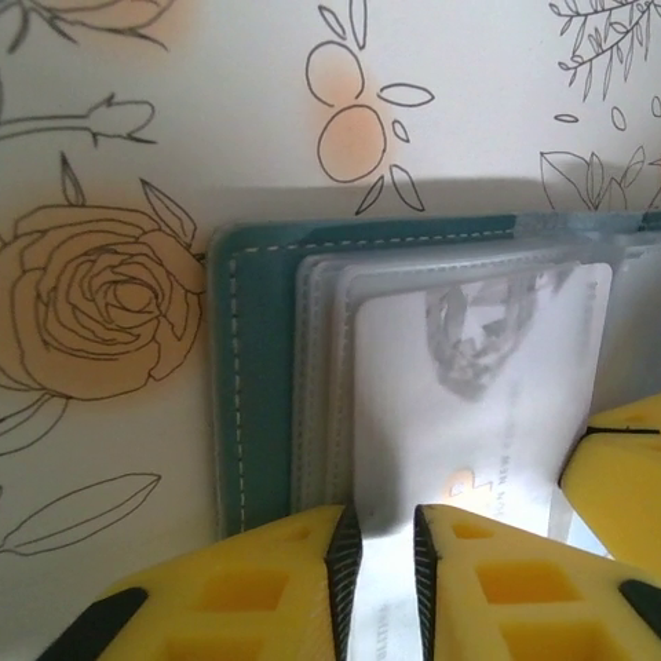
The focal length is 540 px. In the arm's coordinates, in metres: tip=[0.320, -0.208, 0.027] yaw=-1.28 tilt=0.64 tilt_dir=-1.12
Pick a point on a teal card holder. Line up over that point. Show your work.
Teal card holder: pixel (252, 258)
Spot straight below the gripper: (382, 527)
Offset right in the image ≈ -0.014 m
Offset up in the image ≈ 0.049 m
Image right, in the arm's axes = (cos(yaw), sin(yaw)) = (cos(-1.28), sin(-1.28)) = (0.287, -0.958)
Image up, in the arm's axes = (-sin(yaw), cos(yaw)) = (0.958, 0.287)
Move = offset right · image right + offset up · image up = -0.014 · (0.287, -0.958) + 0.049 · (0.958, 0.287) = (0.043, 0.027) m
Target = tip + move = (0.320, -0.208) + (0.043, 0.027) = (0.363, -0.181) m
Length of the move = √(0.043² + 0.027²) = 0.051 m
Lined up already (within 0.02 m)? 0.051 ≥ 0.02, so no
